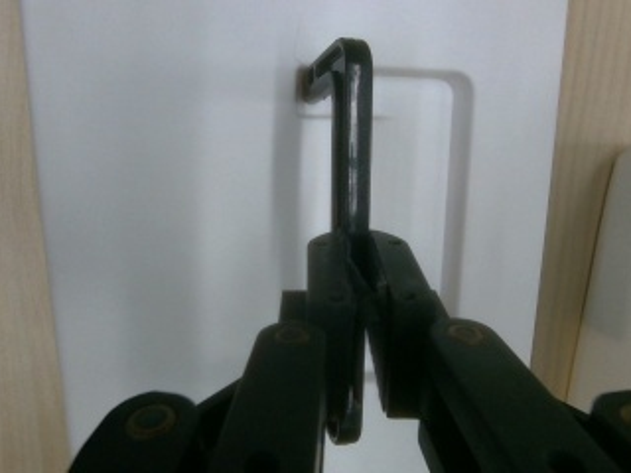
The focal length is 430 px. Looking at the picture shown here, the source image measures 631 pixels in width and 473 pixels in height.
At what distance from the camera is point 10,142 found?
18.4cm

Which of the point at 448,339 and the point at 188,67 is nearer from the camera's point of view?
the point at 448,339

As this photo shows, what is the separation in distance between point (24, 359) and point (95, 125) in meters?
0.116

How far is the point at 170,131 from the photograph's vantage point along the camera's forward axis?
0.194 meters

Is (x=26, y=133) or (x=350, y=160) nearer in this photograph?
(x=350, y=160)

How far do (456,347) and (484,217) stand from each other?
0.178 m

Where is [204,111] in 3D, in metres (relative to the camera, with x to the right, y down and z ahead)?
(-0.051, -0.057, 0.195)

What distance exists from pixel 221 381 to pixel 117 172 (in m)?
0.115

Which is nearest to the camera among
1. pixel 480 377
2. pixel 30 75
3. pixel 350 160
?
pixel 480 377

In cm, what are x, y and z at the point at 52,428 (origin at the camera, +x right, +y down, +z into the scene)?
(-13.0, 9.5, 21.0)

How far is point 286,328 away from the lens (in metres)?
0.075

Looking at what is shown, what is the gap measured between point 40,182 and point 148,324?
0.081 meters

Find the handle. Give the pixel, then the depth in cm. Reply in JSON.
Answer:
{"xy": [351, 148], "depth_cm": 11.7}

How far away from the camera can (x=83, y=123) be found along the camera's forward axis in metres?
0.187

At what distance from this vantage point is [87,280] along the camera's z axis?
200 millimetres

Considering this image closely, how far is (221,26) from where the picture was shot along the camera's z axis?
0.620ft

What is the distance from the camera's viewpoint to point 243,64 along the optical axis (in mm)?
194

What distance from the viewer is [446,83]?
214mm
